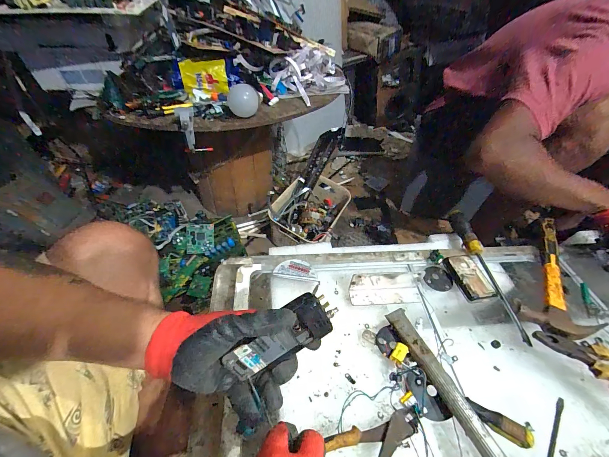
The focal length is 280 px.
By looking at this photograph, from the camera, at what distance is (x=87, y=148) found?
3.483 feet

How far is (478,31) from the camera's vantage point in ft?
5.281

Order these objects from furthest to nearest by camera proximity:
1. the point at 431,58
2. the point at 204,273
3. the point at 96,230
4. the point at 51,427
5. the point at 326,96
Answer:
the point at 431,58 → the point at 204,273 → the point at 326,96 → the point at 96,230 → the point at 51,427

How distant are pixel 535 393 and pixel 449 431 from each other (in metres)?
0.151

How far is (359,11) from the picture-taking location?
1.435 metres

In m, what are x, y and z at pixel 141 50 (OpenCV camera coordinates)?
(-0.363, -0.395, 0.612)

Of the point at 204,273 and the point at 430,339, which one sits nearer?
the point at 430,339

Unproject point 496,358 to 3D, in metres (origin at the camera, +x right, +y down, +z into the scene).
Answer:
(0.309, 0.209, 0.444)

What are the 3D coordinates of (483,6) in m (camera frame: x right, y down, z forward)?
(1.017, -1.258, 1.565)

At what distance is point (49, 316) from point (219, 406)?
231 mm

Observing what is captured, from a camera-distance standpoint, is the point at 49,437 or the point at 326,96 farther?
the point at 326,96

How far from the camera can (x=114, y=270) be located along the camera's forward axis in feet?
1.194

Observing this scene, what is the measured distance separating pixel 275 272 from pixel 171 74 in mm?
488

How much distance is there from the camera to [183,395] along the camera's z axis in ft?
1.798

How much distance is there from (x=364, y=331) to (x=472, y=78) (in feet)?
2.609

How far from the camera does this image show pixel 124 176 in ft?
3.750

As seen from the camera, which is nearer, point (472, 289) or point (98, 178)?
point (472, 289)

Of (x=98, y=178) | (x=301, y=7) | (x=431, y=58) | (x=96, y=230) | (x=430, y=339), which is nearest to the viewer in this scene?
(x=96, y=230)

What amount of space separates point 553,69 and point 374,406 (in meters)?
0.711

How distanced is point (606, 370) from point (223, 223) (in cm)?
92.4

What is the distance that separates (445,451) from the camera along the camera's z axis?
1.172 feet

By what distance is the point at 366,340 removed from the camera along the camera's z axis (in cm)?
45.3

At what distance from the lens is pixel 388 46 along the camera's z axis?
4.859ft
